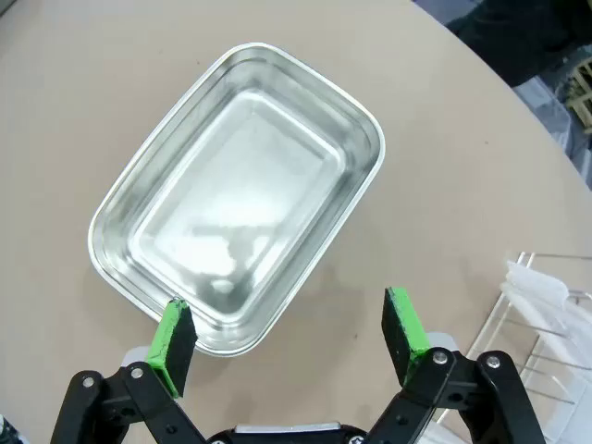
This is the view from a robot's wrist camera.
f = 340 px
The spot at <203, 208> sits 24.3 cm from the camera.
The spot at <172, 348> sits 10.3 cm from the camera.
The spot at <176, 355> sits 10.5 cm from the camera.
The spot at <557, 387> sits 29.4 cm from the camera.
